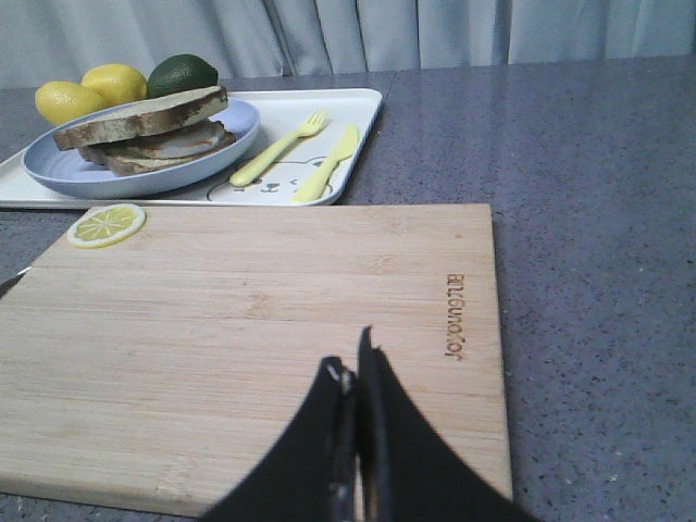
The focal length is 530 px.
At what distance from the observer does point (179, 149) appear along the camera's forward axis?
0.480 meters

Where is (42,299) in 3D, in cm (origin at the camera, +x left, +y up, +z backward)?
(20.1, -3.4, -36.0)

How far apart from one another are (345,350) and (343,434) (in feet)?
0.681

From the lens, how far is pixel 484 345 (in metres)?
0.281

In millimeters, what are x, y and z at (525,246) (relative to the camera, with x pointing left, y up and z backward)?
(-126, 2, -374)

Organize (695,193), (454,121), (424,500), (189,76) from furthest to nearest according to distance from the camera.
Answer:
1. (189,76)
2. (454,121)
3. (695,193)
4. (424,500)

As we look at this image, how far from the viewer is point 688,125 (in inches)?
19.59

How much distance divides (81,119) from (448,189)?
408 mm

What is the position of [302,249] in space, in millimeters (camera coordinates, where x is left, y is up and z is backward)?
(29, -1, -373)

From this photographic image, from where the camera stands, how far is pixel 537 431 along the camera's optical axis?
0.256 meters

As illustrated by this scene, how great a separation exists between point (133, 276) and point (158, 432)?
0.140m

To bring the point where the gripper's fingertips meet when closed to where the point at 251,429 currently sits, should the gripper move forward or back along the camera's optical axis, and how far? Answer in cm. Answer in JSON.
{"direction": "forward", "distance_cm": 13.9}

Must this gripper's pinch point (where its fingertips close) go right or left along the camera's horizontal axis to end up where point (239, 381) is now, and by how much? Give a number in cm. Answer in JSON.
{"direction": "left", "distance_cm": 5.8}

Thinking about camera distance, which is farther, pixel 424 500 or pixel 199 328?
pixel 199 328

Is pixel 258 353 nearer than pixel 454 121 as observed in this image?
Yes

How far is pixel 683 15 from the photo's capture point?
624 mm

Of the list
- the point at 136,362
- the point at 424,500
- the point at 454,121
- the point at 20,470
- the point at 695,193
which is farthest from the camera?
the point at 454,121

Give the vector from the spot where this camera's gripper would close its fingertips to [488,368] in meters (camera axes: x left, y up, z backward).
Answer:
(-0.069, -0.028, -0.152)

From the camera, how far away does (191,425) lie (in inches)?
10.31

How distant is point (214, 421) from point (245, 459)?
0.093 ft

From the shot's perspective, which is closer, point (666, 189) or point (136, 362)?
point (136, 362)

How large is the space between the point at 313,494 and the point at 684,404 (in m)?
0.258

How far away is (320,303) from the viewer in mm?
323

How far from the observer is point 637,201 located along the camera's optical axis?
1.326 ft

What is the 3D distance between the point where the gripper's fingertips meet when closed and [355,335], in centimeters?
18.2

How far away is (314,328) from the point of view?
306mm

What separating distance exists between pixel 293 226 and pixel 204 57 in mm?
486
